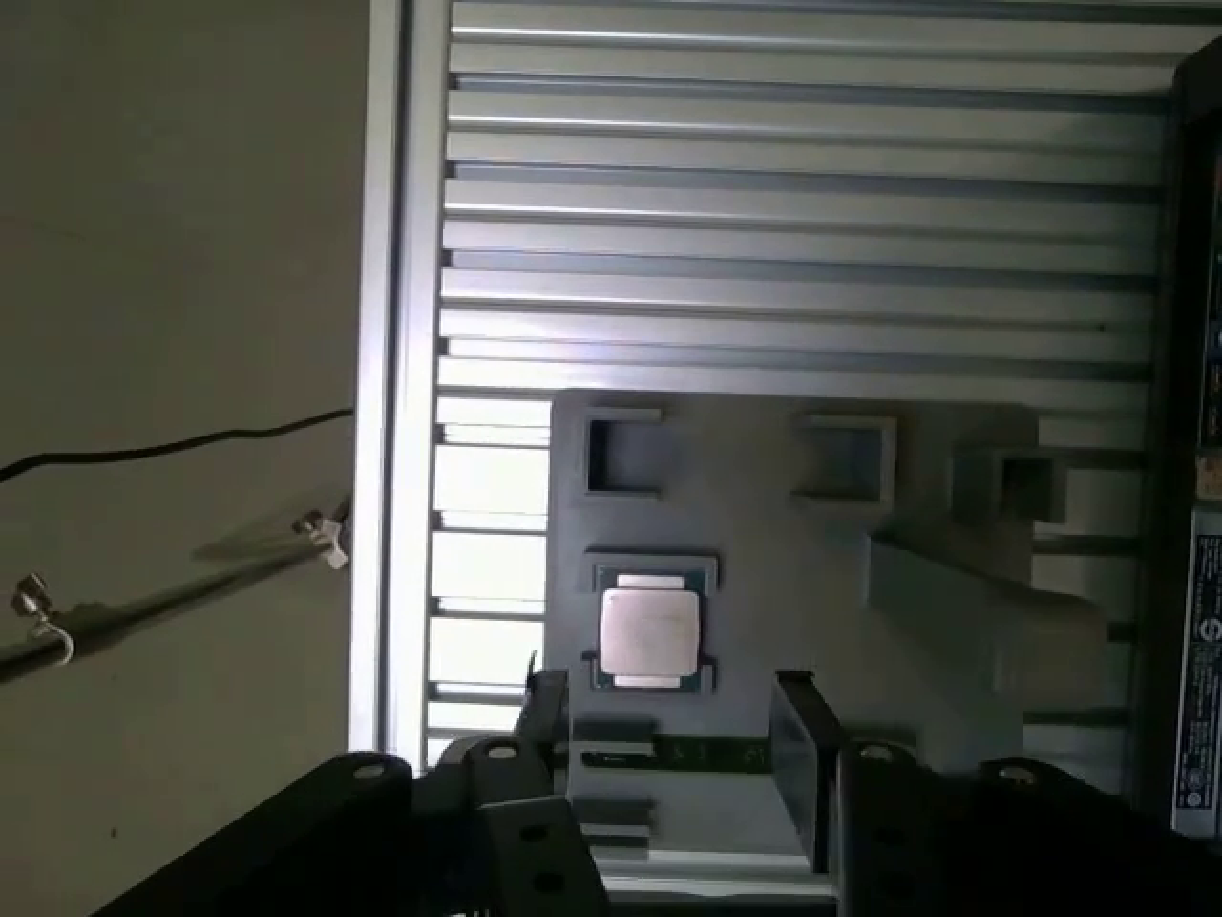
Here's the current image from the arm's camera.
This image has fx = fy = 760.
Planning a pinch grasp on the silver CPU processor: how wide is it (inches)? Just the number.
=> 1.7
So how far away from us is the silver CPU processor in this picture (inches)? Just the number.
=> 12.8
